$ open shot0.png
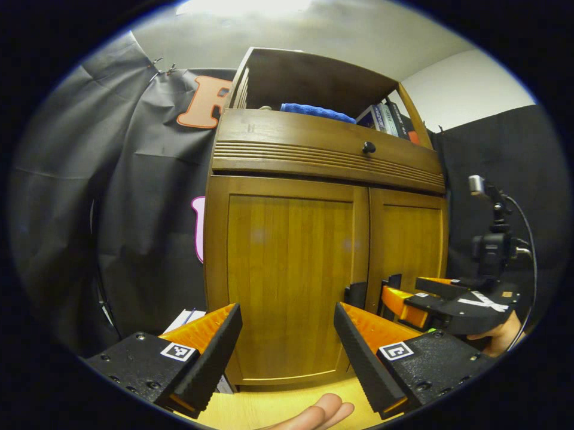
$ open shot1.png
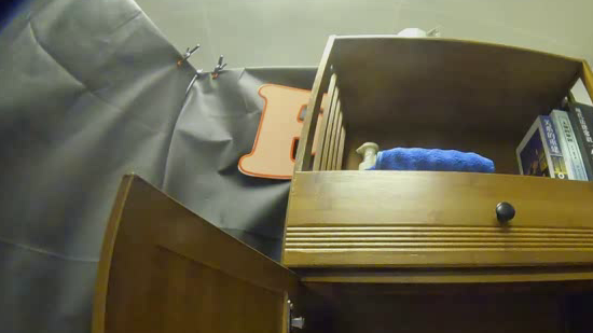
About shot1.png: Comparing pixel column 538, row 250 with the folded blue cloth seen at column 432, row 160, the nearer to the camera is pixel column 538, row 250.
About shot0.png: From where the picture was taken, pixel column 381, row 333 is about 9 centimetres away.
